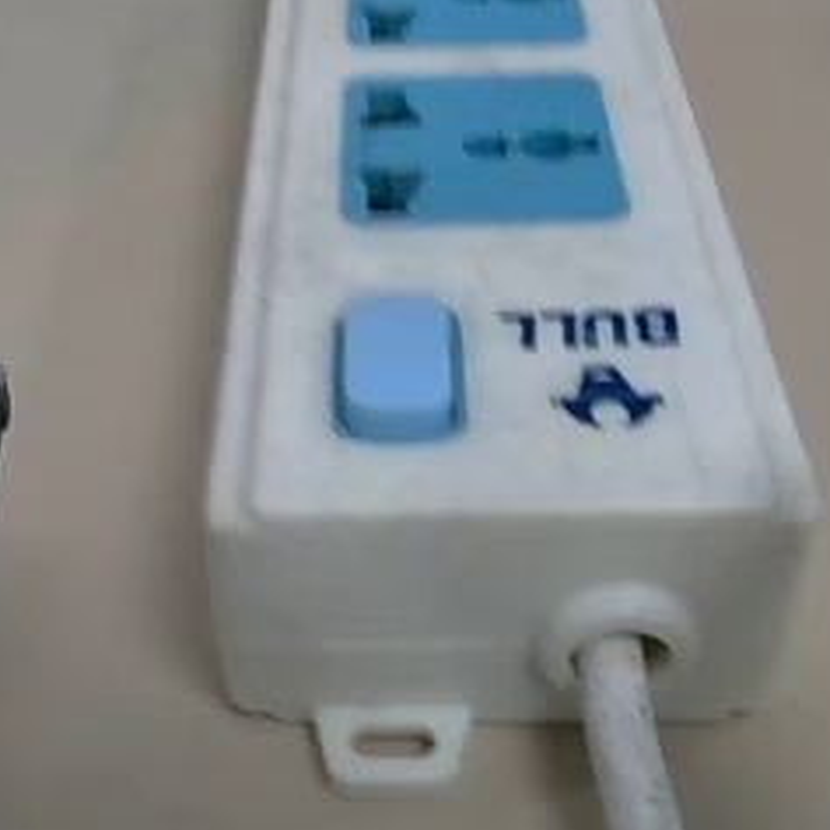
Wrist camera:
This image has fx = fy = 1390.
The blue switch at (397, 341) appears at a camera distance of 5 in.
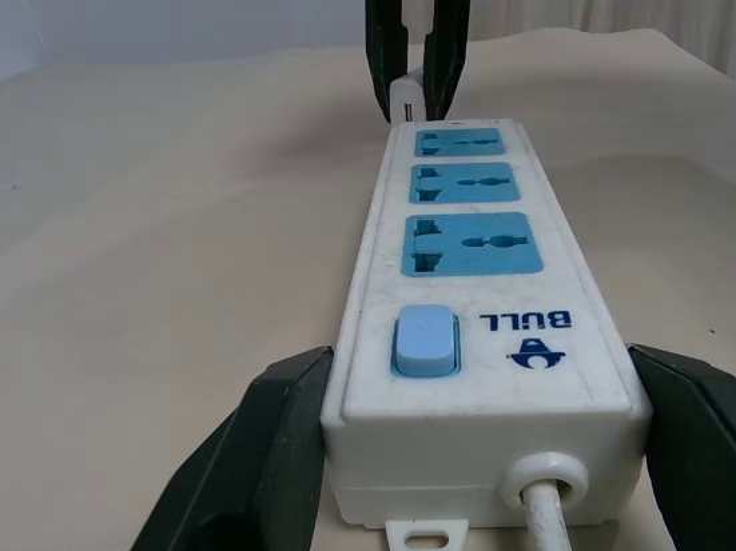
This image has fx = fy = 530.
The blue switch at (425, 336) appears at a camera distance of 4 in.
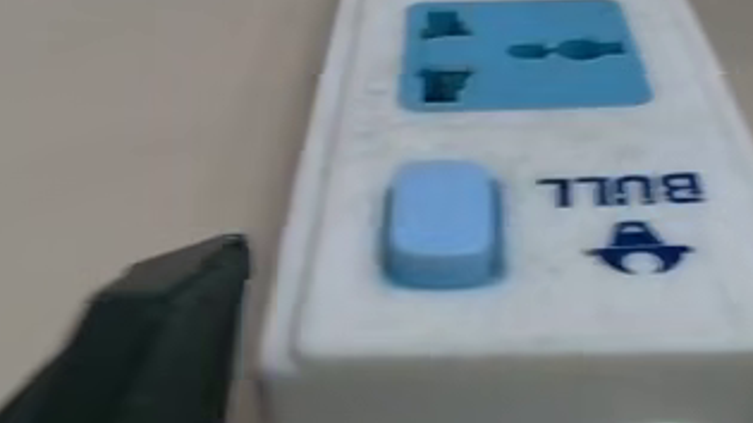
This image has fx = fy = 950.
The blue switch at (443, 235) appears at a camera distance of 4 in.
